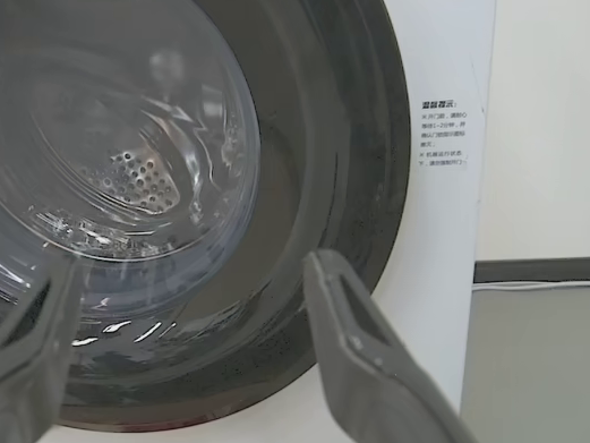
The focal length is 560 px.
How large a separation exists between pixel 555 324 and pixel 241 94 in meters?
0.78

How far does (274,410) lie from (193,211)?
0.19 m

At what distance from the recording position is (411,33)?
1.129 feet

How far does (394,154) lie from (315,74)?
6.6 centimetres

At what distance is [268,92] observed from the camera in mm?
329

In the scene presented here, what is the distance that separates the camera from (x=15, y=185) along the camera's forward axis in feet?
1.39

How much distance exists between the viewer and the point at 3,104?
1.284ft

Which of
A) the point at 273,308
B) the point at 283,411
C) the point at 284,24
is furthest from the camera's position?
the point at 283,411

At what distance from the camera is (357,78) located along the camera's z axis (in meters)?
0.32

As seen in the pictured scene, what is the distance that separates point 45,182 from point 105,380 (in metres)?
0.17

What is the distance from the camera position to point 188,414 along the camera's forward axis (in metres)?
0.43

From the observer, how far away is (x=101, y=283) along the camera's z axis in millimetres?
438

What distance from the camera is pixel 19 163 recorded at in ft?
1.37

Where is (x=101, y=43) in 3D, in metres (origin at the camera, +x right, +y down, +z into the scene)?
(-0.137, -0.127, 0.367)

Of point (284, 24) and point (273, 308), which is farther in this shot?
point (273, 308)

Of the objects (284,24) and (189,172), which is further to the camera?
(189,172)

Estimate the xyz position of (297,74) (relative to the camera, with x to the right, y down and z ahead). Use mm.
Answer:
(2, -85, 319)

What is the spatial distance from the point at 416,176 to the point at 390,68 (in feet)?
0.31

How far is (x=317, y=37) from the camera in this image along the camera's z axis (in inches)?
12.07

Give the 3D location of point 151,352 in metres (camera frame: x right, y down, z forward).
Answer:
(-0.111, 0.103, 0.423)

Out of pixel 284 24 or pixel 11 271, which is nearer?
pixel 284 24

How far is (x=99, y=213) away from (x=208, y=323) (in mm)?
130

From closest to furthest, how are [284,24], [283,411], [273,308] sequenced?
[284,24], [273,308], [283,411]
